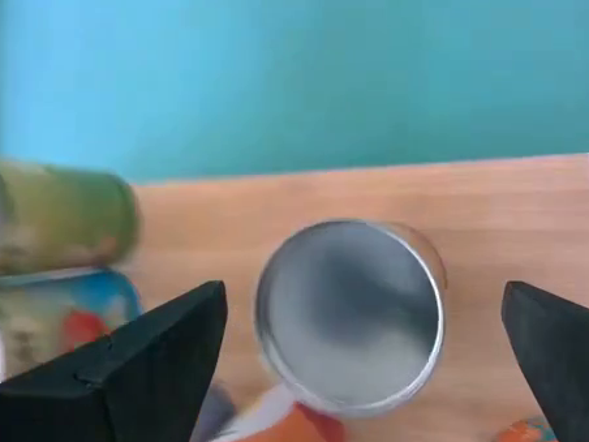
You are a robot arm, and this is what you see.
Point <378, 63> is how far from the camera? Tell me briefly.
The camera is separated from point <378, 63> by 27.7 centimetres.

How far off is point <514, 261> from whoever took this picture? Tell me briefly.
The distance from the camera to point <514, 261> is 21.1 centimetres.

what is distance of point <186, 86> to the camera
Tell me briefly.
The z-distance from the camera to point <186, 86> is 32.8 centimetres.

